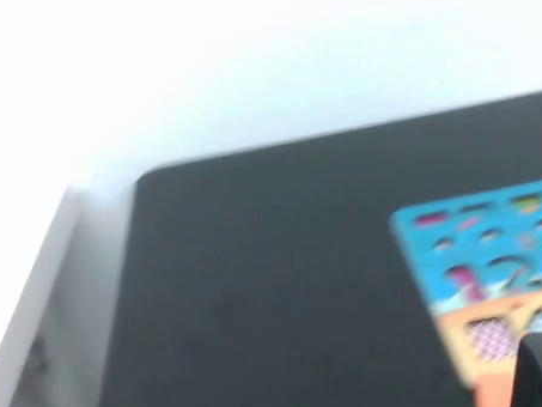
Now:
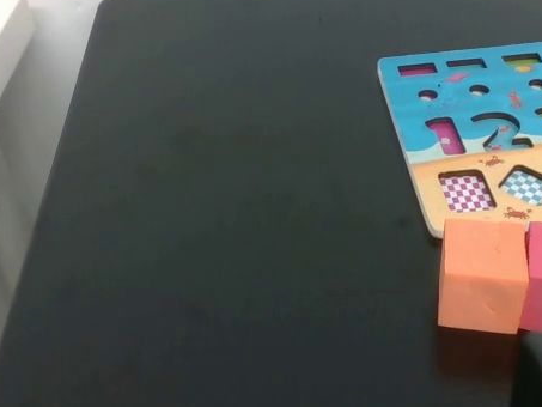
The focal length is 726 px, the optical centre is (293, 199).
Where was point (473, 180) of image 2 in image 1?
[498, 326]
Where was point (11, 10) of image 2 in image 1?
[58, 199]
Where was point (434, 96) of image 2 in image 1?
[452, 243]
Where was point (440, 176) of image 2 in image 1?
[467, 325]
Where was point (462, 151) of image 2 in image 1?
[485, 297]
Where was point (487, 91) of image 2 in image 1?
[500, 234]
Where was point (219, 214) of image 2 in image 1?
[265, 384]
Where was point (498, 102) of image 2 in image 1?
[511, 244]
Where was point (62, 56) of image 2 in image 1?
[104, 231]
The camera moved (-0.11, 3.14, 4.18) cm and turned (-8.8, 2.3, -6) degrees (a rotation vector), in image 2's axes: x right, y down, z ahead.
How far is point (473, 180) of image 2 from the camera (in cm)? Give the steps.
Match in image 1: (498, 326)
Lens distortion: small
Without the rotation = (498, 326) rotated by (8.8, -2.3, 6) degrees = (456, 231)
Parallax in y = 231 - 180 = 51 px
Pixels from centre = 231 - 199 = 32 px
Depth = (focal length · move down - pixels from centre · move ahead) / parallax = (726 · 3.14 - 32 · 4.18) / 51 = (2279.64 - 133.76) / 51 = 2145.88 / 51 = 42.1 cm
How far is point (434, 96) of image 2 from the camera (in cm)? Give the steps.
Match in image 1: (452, 243)
Lens distortion: small
Without the rotation = (452, 243) rotated by (8.8, -2.3, 6) degrees = (422, 146)
Parallax in y = 146 - 96 = 50 px
Pixels from centre = 146 - 199 = -53 px
Depth = (focal length · move down - pixels from centre · move ahead) / parallax = (726 · 3.14 - (-53) · 4.18) / 50 = (2279.64 - (-221.54)) / 50 = 2501.18 / 50 = 50.0 cm
